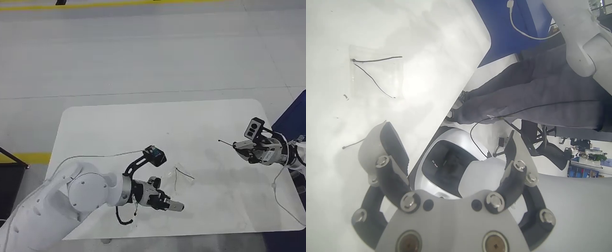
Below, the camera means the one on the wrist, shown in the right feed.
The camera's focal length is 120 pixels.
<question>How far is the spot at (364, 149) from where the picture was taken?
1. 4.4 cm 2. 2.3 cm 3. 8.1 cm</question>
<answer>3.</answer>
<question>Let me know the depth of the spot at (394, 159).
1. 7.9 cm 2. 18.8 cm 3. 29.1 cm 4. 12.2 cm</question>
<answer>1.</answer>
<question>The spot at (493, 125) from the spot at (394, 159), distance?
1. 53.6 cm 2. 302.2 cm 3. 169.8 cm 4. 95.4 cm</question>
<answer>3.</answer>
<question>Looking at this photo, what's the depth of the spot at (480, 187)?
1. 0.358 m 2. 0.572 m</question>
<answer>1.</answer>
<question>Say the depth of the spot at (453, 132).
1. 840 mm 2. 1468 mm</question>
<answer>1.</answer>
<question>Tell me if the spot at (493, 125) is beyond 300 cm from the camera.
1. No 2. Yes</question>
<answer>1.</answer>
